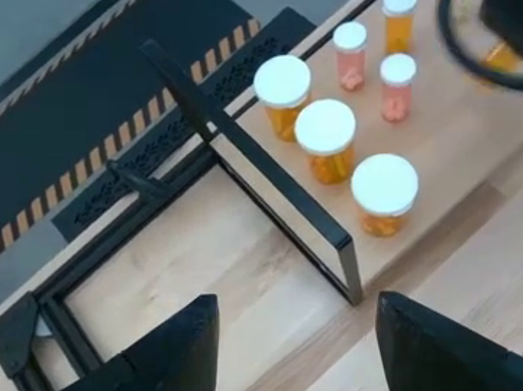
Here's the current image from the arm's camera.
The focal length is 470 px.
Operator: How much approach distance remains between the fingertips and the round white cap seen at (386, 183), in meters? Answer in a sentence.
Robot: The round white cap seen at (386, 183) lies ahead of the gripper tips, along the gripper axis, by 0.222 meters.
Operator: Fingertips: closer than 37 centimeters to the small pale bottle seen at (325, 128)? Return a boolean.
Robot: True
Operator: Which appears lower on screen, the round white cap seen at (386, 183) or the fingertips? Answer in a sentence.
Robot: In the camera image, the fingertips appear lower than the round white cap seen at (386, 183).
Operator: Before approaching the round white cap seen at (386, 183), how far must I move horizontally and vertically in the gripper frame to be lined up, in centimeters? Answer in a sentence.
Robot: To line the gripper up with the round white cap seen at (386, 183) in its own frame, it should move 8.1 centimeters to the right and 2.3 centimeters down.
